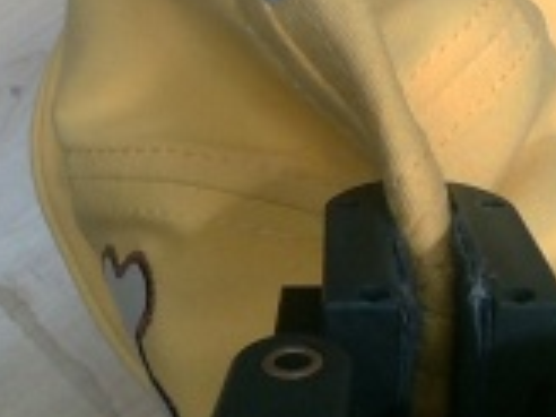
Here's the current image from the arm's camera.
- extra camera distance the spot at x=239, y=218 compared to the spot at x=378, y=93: 0.040 m.
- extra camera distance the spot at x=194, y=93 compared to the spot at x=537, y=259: 0.053 m.
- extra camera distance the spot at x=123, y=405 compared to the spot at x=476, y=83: 0.186 m.
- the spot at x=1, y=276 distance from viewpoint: 0.330 m.
